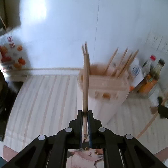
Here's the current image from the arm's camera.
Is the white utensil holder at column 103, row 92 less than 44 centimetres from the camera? Yes
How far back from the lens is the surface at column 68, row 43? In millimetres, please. Around 380 millimetres
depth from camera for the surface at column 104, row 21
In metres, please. Around 0.290 metres
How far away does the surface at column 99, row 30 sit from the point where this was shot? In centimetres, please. Around 32.4 centimetres
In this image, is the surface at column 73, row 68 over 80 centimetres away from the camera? No
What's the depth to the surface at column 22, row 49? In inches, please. Around 15.0 inches
